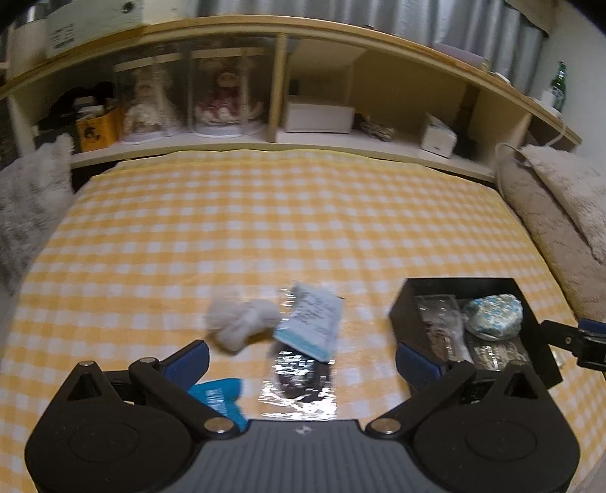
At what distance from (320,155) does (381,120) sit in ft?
1.216

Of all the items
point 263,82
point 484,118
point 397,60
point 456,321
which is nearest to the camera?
point 456,321

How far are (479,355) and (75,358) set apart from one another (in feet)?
1.618

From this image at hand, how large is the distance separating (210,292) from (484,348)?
35.7 centimetres

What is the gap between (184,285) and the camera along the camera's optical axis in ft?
1.082

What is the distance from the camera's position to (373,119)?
0.769 m

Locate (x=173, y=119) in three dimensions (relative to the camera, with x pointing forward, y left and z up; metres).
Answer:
(0.567, 0.320, 0.388)

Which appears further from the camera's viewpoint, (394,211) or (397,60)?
(397,60)

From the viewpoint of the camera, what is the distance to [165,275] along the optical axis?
0.335m

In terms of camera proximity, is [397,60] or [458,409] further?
[397,60]

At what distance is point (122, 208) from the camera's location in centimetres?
40.1

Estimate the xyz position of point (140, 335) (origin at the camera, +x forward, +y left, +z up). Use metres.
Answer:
(0.278, 0.183, -0.066)

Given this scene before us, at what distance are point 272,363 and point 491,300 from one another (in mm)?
303

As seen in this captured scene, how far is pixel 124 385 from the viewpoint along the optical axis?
0.261ft

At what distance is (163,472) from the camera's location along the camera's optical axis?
0.041 meters

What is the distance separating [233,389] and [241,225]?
0.810ft

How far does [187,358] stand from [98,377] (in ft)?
0.150

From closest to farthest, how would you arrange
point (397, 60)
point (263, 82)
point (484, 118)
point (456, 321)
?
point (456, 321)
point (263, 82)
point (397, 60)
point (484, 118)

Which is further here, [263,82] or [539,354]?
[263,82]

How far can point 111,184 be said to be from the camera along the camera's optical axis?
44.3 cm

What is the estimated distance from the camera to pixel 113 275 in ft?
1.031

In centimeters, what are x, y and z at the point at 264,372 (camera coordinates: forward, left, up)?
(28.5, 4.0, -10.1)

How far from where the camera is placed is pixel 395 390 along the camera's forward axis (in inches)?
11.44
